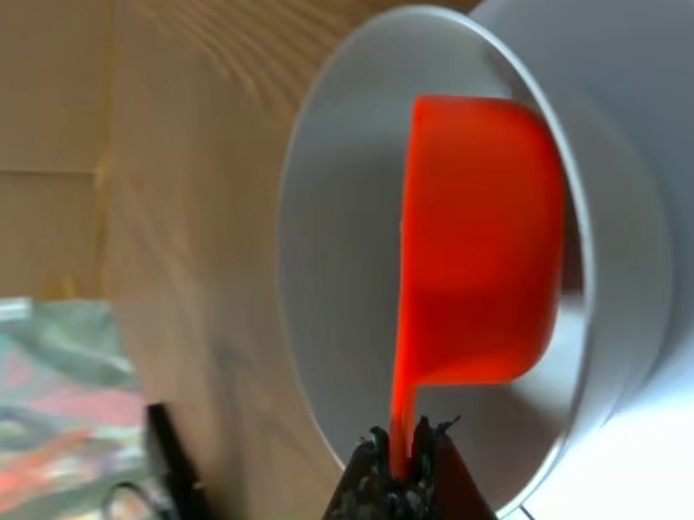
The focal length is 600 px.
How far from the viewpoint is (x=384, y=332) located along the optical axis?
197mm

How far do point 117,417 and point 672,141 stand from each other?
1.135m

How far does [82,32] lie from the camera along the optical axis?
2.638 feet

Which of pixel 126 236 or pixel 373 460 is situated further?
pixel 126 236

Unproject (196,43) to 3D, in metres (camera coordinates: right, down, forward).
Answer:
(-0.123, -0.179, 0.505)

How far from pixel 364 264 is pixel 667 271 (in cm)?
10.0

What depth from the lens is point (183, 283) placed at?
0.581 meters

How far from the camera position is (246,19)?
1.361 ft

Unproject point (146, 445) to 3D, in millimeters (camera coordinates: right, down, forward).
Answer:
(-220, 205, 673)

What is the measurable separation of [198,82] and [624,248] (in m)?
0.460

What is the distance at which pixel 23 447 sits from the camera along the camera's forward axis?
1.039 metres

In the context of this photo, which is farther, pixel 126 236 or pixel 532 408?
pixel 126 236

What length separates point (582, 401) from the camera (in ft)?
0.313

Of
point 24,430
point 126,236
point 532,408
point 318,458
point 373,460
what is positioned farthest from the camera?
point 24,430

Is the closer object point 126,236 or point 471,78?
point 471,78

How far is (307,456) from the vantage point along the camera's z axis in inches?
14.76

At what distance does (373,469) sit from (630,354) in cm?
5.9

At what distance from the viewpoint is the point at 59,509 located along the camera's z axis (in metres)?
1.125

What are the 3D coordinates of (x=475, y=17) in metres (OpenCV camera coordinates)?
(0.038, -0.071, 0.172)

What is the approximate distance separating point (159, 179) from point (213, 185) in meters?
0.163

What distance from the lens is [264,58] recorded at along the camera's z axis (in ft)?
1.286

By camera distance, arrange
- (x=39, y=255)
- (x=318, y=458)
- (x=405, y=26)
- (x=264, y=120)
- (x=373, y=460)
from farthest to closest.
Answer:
(x=39, y=255), (x=264, y=120), (x=318, y=458), (x=405, y=26), (x=373, y=460)

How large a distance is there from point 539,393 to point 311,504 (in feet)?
0.859
